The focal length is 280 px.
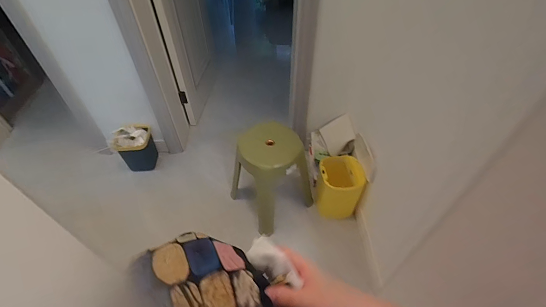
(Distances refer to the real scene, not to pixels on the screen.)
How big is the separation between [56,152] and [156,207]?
2.197ft

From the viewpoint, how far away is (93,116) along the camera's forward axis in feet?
5.855

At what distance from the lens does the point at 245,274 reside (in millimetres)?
275

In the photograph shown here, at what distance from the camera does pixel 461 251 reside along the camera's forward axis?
633 millimetres

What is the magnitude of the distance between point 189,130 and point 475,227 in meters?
2.025

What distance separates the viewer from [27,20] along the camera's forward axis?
4.599 feet

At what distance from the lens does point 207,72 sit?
7.870 ft

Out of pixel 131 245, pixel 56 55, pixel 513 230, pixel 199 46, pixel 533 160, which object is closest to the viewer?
pixel 533 160

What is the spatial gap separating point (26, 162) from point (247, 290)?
1900 millimetres

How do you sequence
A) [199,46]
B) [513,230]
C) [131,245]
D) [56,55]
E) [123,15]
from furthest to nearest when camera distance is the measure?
[199,46] > [131,245] > [56,55] > [123,15] > [513,230]

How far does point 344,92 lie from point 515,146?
1428 mm

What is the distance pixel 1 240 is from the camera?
0.468m

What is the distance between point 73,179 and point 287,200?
131.1cm

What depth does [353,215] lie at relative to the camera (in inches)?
64.95

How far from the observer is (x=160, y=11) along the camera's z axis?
5.493 ft

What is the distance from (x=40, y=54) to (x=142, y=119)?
0.599 meters

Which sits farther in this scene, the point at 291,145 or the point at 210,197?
the point at 210,197

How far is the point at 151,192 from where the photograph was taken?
192.6 cm

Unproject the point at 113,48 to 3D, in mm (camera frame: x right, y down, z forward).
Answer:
(-858, -563, 1523)

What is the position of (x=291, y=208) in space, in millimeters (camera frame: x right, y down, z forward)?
(118, 344, 1782)

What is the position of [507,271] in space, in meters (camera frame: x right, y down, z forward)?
(0.456, 0.230, 0.551)

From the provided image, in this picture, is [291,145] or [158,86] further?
[158,86]

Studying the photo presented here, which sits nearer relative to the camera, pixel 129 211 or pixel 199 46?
pixel 129 211
